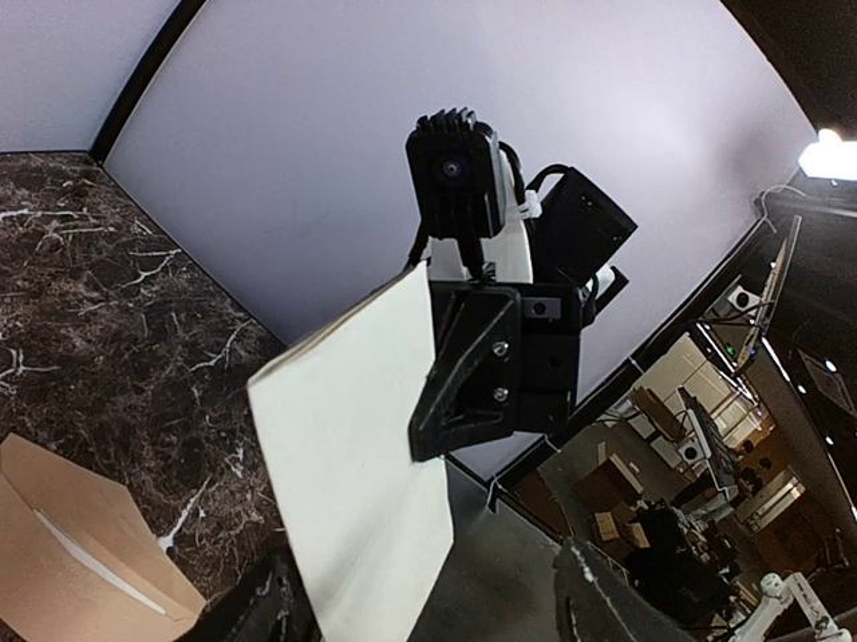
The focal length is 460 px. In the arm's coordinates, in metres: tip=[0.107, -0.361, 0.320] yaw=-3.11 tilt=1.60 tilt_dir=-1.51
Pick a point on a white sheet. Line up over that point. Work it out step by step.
White sheet: pixel (364, 511)
Where the gripper would land: (351, 614)
Error right in the image ≈ -0.010 m, after correcting for the viewing angle (in raw pixels, the point is right of the landing spot)
Error up in the image ≈ 0.021 m
Image right, in the arm's axes = (cos(yaw), sin(yaw)) = (cos(-3.11), sin(-3.11)) = (-1.000, -0.032)
Image up, in the arm's axes = (-sin(yaw), cos(yaw)) = (0.032, -1.000)
Move = error right · image right + error up · image up = -0.010 · (-1.000, -0.032) + 0.021 · (0.032, -1.000) = (0.011, -0.021) m
Goal = tip + move = (0.107, -0.361) + (0.011, -0.021) = (0.118, -0.382) m
Length of the move = √(0.011² + (-0.021)²) = 0.024 m
Lined up before moving (within 0.02 m)? 0.024 ≥ 0.02, so no
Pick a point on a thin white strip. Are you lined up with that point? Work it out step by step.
Thin white strip: pixel (70, 545)
Where the gripper would land: (351, 614)
Error right in the image ≈ -0.095 m
Error up in the image ≈ 0.108 m
Image right, in the arm's axes = (cos(yaw), sin(yaw)) = (cos(-3.11), sin(-3.11)) = (-1.000, -0.032)
Image up, in the arm's axes = (-sin(yaw), cos(yaw)) = (0.032, -1.000)
Move = error right · image right + error up · image up = -0.095 · (-1.000, -0.032) + 0.108 · (0.032, -1.000) = (0.098, -0.105) m
Goal = tip + move = (0.107, -0.361) + (0.098, -0.105) = (0.205, -0.466) m
Length of the move = √(0.098² + (-0.105)²) = 0.144 m
Lined up (within 0.02 m)? 0.144 ≥ 0.02, so no
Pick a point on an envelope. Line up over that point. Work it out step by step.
Envelope: pixel (87, 575)
Where the gripper would land: (351, 614)
Error right in the image ≈ -0.070 m
Error up in the image ≈ 0.095 m
Image right, in the arm's axes = (cos(yaw), sin(yaw)) = (cos(-3.11), sin(-3.11)) = (-1.000, -0.032)
Image up, in the arm's axes = (-sin(yaw), cos(yaw)) = (0.032, -1.000)
Move = error right · image right + error up · image up = -0.070 · (-1.000, -0.032) + 0.095 · (0.032, -1.000) = (0.073, -0.093) m
Goal = tip + move = (0.107, -0.361) + (0.073, -0.093) = (0.180, -0.454) m
Length of the move = √(0.073² + (-0.093)²) = 0.118 m
Lined up before moving (within 0.02 m)? 0.118 ≥ 0.02, so no
